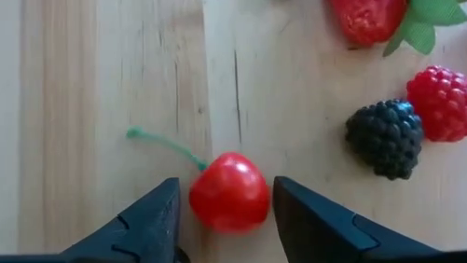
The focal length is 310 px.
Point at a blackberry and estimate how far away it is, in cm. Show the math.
Location: (385, 132)
Edge pixels: (384, 101), (384, 175)
Apparent size = 175 - 101 = 74 px
Real size ≈ 2.5 cm
Distance = focal length · real size / apparent size = 310 · 2.5 / 74 = 10.5 cm
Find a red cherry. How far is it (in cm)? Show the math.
Location: (229, 194)
Edge pixels: (205, 170), (259, 224)
Apparent size = √((259 - 205)² + (224 - 170)²) = 76 px
Real size ≈ 2.5 cm
Distance = focal length · real size / apparent size = 310 · 2.5 / 76 = 10.2 cm
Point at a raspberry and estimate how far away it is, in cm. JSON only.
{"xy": [455, 103], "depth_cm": 9.8}
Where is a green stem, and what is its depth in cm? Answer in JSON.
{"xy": [136, 132], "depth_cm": 11.5}
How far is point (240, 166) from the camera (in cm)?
10.1
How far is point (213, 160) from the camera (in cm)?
11.3
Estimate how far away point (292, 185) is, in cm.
9.6
